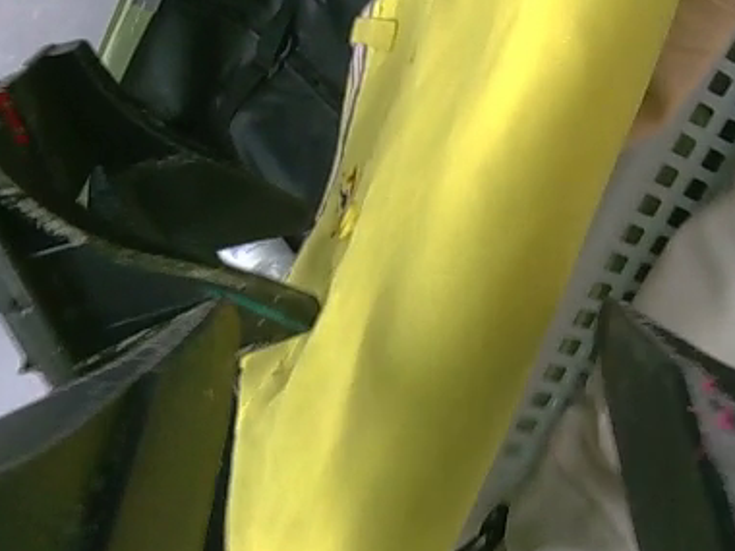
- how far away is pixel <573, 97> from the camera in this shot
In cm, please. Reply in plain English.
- 13.4 cm, roughly.
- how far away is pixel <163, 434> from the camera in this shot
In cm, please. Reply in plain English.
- 11.0 cm, roughly.
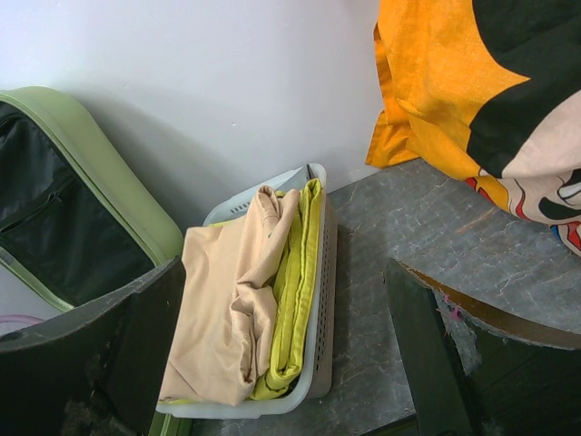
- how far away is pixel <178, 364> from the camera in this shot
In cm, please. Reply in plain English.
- 42.3 cm, roughly.
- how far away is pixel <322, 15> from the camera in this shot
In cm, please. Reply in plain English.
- 44.8 cm, roughly.
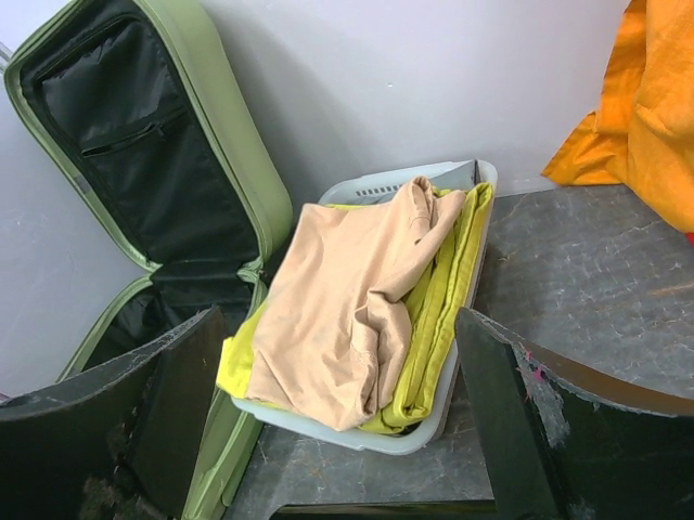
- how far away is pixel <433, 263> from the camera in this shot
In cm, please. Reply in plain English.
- 42.2 cm, roughly.
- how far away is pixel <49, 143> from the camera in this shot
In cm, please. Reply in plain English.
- 70.5 cm, roughly.
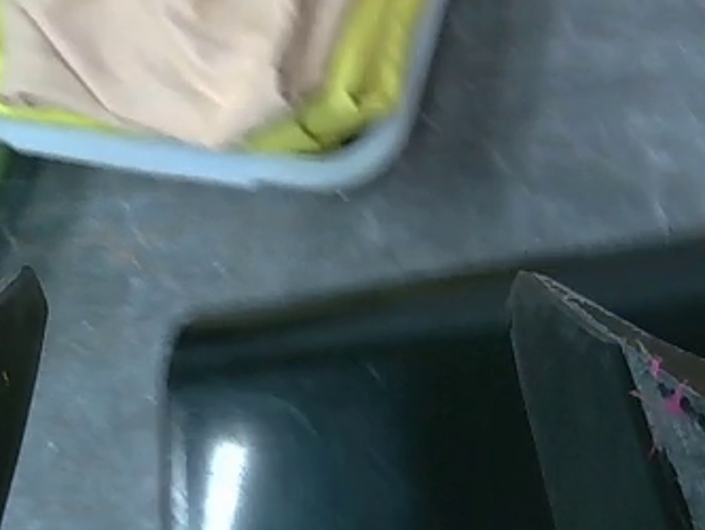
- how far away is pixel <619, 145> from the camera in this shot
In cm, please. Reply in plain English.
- 44.0 cm, roughly.
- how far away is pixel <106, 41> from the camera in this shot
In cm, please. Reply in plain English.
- 38.0 cm, roughly.
